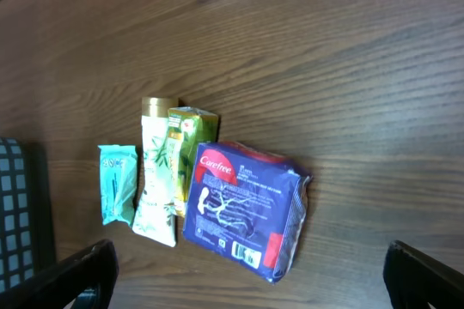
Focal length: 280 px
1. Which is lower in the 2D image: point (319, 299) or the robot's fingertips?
Point (319, 299).
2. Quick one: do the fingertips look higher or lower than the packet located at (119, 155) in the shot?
Lower.
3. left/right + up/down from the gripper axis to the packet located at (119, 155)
Left by 20.4 cm / down by 11.1 cm.
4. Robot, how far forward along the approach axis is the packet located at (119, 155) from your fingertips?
Around 31.7 cm.
